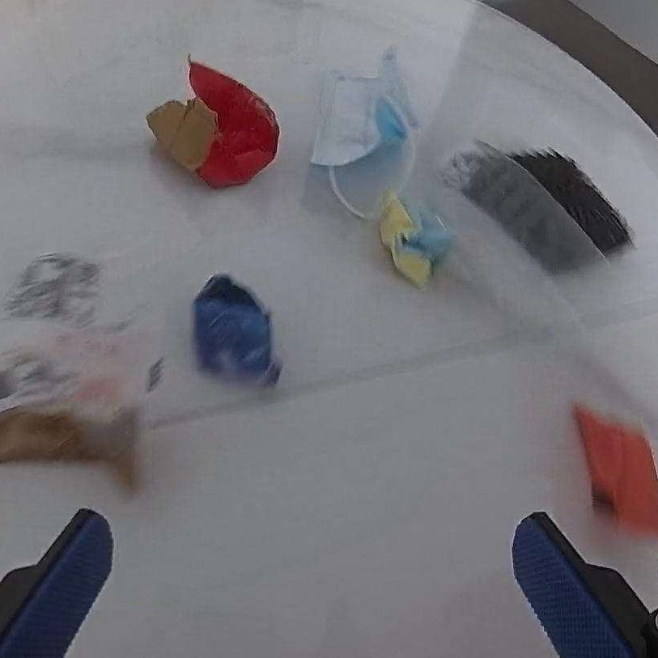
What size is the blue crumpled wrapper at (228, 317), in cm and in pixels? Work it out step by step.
True span ≈ 5.3 cm
Edge pixels: (220, 274), (243, 386)
Apparent span = √((243 - 220)² + (386 - 274)²) = 114 px
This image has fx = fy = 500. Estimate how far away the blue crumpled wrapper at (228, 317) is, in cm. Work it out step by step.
Distance = focal length × true span / apparent span = 500 × 5.3 / 114 = 23.2 cm
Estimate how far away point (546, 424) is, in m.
0.249
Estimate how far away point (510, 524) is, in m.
0.218
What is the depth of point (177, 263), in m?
0.258
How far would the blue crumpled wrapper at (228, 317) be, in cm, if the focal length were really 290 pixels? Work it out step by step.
Distance = focal length × true span / apparent span = 290 × 5.3 / 114 = 13.5 cm
